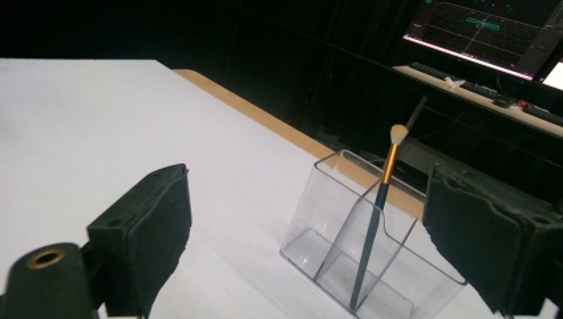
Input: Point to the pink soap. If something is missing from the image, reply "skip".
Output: skip
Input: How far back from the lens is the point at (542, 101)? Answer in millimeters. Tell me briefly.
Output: The range from the camera to the point at (542, 101) is 1364 mm.
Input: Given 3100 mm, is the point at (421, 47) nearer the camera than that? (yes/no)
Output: yes
